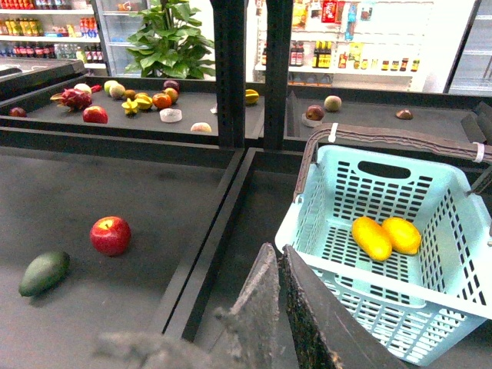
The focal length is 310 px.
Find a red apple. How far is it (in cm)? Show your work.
Position in the image: (110, 235)
Opposite edges: (110, 216), (110, 256)
Size in the image = 256 − 216 = 40 px
Real size ≈ 8.3 cm
Distance from the camera = focal length × real size / size in the image = 310 × 8.3 / 40 = 64.3 cm
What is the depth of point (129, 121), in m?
1.34
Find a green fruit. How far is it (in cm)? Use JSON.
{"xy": [44, 274], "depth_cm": 56.2}
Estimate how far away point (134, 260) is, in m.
0.64
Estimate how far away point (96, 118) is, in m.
1.25
